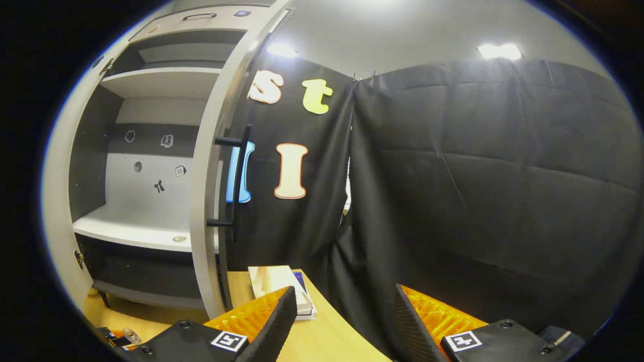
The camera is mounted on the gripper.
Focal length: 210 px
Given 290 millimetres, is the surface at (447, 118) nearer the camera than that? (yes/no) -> No.
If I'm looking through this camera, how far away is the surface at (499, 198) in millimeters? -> 411 millimetres.
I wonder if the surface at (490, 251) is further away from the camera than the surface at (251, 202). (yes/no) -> No.
